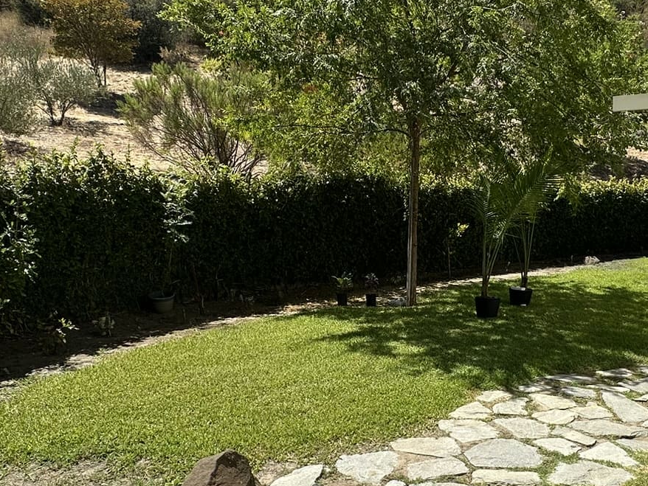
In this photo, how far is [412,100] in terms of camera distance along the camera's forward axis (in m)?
7.25

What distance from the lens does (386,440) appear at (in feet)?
13.2

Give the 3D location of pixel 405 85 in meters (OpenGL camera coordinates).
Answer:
(1.02, 1.78, -7.15)

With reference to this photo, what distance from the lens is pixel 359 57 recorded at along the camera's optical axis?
24.1ft

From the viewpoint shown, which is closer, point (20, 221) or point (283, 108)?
point (20, 221)

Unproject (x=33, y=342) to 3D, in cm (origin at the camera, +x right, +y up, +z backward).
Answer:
(-309, -115, -722)

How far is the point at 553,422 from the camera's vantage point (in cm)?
417

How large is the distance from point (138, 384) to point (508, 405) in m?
3.12

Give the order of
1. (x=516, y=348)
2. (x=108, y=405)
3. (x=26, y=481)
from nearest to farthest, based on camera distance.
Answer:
(x=26, y=481), (x=108, y=405), (x=516, y=348)

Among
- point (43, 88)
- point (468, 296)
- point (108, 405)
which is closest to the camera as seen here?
point (108, 405)

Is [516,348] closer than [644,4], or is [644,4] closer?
[516,348]

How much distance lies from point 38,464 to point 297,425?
1579mm

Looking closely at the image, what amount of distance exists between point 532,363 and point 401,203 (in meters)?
6.05

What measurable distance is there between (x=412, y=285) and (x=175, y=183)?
3.53m

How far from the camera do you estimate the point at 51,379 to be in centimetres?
577

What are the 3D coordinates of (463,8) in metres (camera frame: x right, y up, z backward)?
(1.69, 2.70, -7.18)

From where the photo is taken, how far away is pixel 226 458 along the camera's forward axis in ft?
10.3

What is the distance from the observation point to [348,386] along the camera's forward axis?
512 centimetres

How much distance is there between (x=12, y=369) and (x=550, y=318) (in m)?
6.13

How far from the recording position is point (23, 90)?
1638cm

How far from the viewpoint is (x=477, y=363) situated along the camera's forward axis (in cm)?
575

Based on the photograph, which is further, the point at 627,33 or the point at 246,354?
the point at 627,33

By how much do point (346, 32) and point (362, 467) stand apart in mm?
5112
